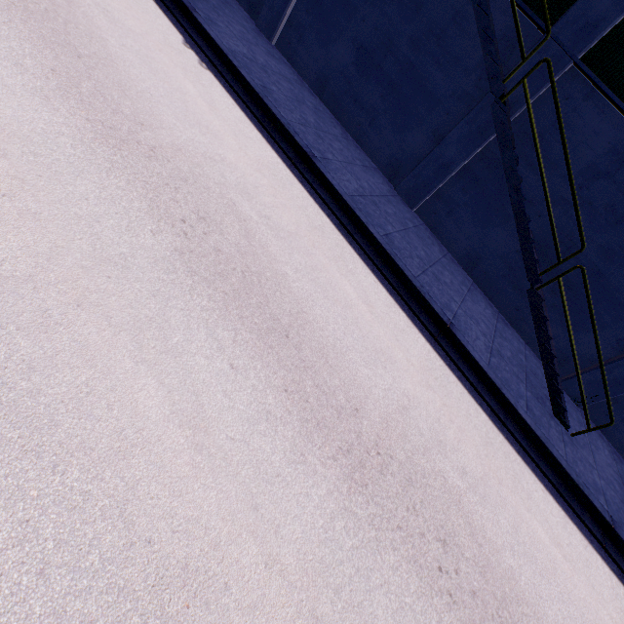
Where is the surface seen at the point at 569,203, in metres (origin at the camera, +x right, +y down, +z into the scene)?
(6.95, -2.93, 8.41)

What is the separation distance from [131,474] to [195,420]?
23.2 inches

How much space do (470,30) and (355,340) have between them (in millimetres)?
9559

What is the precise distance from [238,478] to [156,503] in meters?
0.65

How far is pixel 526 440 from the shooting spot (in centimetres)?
645

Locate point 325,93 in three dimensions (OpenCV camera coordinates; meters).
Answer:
(0.46, -7.69, 10.96)

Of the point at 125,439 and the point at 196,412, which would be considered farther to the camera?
the point at 196,412

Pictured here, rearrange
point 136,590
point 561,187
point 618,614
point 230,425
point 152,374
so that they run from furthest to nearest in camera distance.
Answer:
point 561,187
point 618,614
point 230,425
point 152,374
point 136,590

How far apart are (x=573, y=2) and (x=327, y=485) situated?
11606 mm

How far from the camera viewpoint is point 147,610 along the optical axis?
190 cm

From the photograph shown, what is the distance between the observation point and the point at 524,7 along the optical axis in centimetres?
760

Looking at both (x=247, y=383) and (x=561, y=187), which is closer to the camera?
(x=247, y=383)

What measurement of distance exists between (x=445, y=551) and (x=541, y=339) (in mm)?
5880

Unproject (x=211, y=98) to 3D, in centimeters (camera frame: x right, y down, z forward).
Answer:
(-206, -434, 636)

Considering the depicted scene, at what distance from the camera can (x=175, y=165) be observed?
4453 mm

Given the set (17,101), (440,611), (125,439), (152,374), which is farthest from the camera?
(17,101)

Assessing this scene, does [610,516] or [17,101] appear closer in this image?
[17,101]

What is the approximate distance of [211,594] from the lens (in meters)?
2.12

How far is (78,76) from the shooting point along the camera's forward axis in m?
4.23

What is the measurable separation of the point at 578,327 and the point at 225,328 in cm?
1043

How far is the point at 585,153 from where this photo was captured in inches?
314

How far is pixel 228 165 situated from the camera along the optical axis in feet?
17.6

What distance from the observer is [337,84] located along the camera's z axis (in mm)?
10648
